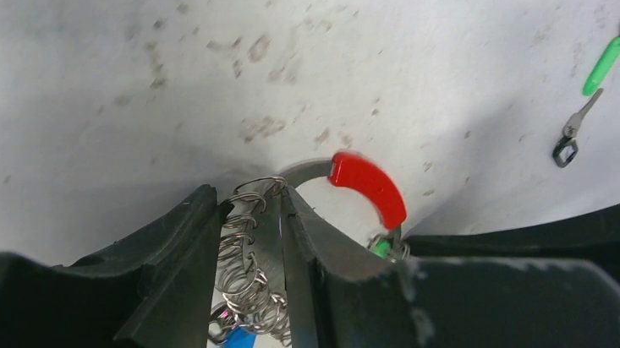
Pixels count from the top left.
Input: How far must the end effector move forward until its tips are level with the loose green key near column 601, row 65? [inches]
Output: 6.3
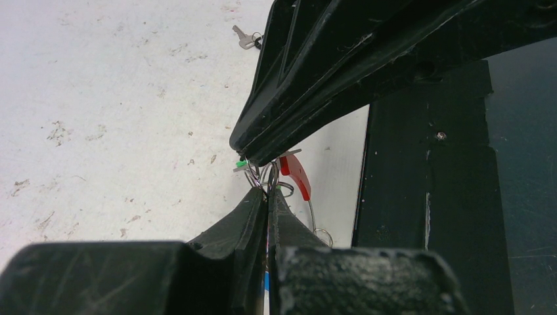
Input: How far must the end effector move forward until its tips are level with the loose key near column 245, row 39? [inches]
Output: 11.8
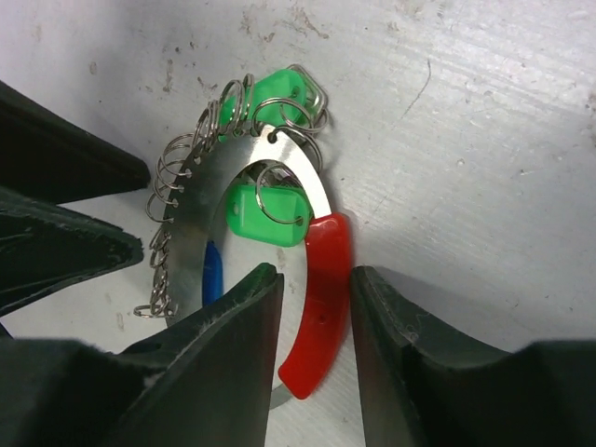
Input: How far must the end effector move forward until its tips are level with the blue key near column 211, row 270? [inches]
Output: 0.9
